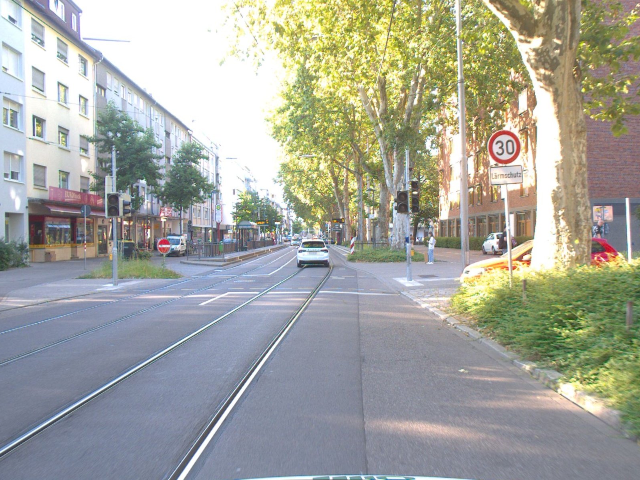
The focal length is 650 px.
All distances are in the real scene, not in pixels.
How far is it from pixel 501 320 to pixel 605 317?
2.64 meters

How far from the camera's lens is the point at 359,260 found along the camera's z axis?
37.0 m

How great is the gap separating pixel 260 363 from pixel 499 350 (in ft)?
10.9

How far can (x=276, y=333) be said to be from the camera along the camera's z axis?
1047 cm

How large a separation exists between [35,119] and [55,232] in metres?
12.0

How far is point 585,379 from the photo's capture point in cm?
668

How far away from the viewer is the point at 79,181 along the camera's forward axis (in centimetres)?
4657

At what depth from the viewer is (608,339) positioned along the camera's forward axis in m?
6.84

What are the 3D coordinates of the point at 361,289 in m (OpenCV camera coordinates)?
(1.29, 1.44, 19.90)

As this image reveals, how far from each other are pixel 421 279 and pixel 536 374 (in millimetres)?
16121

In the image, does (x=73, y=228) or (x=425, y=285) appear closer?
(x=425, y=285)

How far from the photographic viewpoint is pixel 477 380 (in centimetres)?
711

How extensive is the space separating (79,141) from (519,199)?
1315 inches

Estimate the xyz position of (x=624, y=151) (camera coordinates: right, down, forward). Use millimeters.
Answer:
(18605, -5119, 39115)

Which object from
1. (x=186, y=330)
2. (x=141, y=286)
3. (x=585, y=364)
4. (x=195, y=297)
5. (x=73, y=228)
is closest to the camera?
(x=585, y=364)

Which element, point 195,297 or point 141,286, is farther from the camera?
point 141,286

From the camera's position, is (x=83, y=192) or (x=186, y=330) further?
(x=83, y=192)

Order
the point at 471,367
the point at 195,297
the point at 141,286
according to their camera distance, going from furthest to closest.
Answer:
the point at 141,286 → the point at 195,297 → the point at 471,367

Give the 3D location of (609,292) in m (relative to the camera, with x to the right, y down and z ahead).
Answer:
(3.59, 0.62, 7.98)

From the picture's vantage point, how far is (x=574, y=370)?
7.06 m

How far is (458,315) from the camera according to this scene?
12.7m

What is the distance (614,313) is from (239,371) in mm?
4415

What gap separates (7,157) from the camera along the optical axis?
1413 inches
